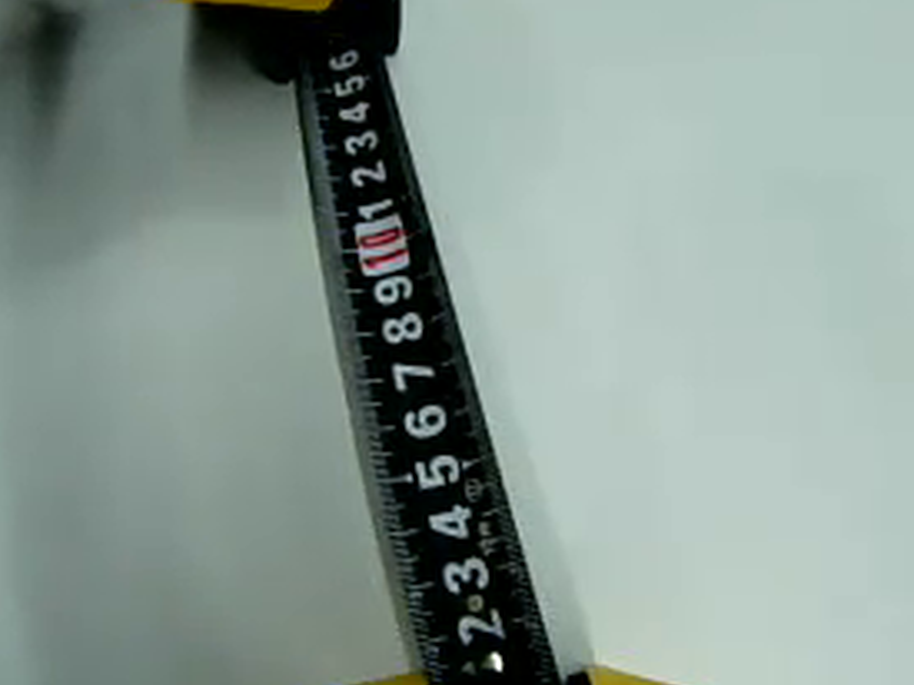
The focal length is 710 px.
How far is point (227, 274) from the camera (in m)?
0.16
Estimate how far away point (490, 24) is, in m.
0.18
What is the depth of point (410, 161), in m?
0.15
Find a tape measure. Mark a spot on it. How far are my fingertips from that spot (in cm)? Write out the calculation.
Where the fingertips would meet: at (531, 645), depth ≈ 12.5 cm
Tape measure: at (447, 527), depth ≈ 11.6 cm
Forward = object depth - fingertip depth = 11.6 - 12.5 = -0.9 cm
Right of the fingertips ≈ -1.5 cm
Down from the fingertips ≈ -2.7 cm
Straight-line distance = √(forward² + right² + down²) = √((-0.9)² + (-1.5)² + (-2.7)²) = 3.2 cm
